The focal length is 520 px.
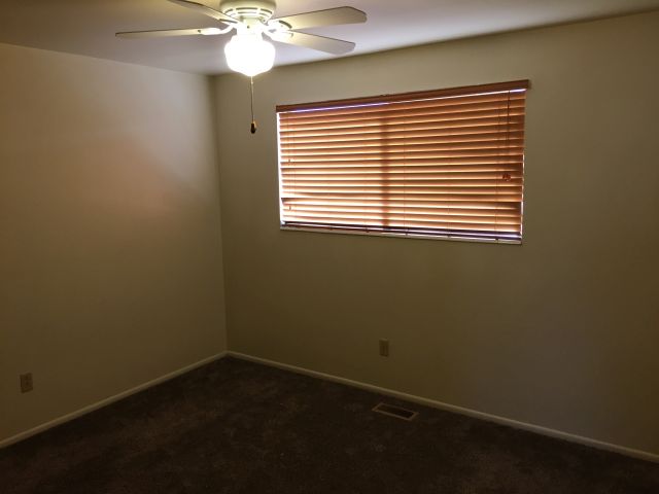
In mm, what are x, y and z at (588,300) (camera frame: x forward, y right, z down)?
(2828, 1406, 288)

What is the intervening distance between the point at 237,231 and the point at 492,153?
211 centimetres

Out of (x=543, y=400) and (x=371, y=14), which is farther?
(x=543, y=400)

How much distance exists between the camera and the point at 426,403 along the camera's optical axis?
3.45 m

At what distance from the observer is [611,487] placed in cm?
256

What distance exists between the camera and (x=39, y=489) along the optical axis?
2.62 metres

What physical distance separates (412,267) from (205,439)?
165 cm

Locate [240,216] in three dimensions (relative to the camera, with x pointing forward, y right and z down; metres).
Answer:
(4.18, -0.71, -0.24)

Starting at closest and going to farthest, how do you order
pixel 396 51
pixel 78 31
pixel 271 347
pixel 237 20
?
pixel 237 20 < pixel 78 31 < pixel 396 51 < pixel 271 347

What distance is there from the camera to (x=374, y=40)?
296cm

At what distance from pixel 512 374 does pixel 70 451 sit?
2605mm

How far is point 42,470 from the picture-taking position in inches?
109

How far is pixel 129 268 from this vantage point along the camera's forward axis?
11.9 ft

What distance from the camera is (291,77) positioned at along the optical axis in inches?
147

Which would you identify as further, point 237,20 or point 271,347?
point 271,347

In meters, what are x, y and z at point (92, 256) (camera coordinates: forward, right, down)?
(3.40, -1.55, 0.06)

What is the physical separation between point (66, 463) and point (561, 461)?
2.67 meters

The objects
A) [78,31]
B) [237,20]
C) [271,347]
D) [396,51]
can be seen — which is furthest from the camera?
[271,347]

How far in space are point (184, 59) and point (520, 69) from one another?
207 cm

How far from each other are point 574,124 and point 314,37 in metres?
1.50

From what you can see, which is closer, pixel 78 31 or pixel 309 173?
pixel 78 31

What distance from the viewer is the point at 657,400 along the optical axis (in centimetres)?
271

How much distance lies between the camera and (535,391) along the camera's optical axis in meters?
3.05
